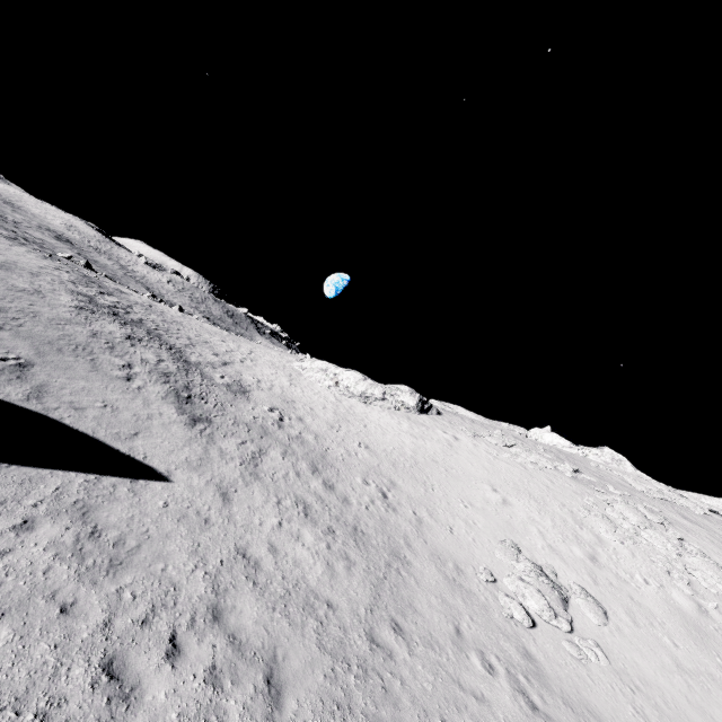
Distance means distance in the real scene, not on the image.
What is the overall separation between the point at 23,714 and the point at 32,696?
231mm

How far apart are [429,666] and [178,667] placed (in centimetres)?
611

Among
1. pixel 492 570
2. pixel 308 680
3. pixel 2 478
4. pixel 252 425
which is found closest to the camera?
pixel 308 680

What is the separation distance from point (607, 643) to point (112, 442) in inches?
730

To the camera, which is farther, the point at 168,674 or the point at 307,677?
the point at 307,677

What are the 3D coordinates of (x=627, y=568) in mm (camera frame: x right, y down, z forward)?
(13419, 10411, 18156)

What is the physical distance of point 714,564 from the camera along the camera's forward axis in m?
19.8

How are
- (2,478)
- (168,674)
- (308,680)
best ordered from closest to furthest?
(168,674) → (308,680) → (2,478)

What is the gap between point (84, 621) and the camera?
20.9 feet

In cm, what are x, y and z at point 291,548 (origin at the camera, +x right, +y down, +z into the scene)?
(-214, 580, 1114)

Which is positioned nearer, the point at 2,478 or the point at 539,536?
the point at 2,478

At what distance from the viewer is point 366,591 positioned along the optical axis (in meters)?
10.8

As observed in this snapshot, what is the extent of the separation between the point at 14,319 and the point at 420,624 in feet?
64.5

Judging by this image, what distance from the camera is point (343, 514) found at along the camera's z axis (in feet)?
47.1

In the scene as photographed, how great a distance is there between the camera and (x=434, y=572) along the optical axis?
13.2 meters

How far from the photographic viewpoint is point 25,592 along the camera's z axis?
20.7 ft

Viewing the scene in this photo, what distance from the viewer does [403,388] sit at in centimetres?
5497

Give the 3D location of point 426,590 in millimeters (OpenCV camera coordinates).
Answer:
(2211, 7691, 12094)

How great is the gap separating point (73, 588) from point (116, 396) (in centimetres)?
912

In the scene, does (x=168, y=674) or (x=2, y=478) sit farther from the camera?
(x=2, y=478)

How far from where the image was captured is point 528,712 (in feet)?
29.8

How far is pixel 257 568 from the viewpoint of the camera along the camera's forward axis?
976 centimetres

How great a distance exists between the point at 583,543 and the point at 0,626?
22847mm
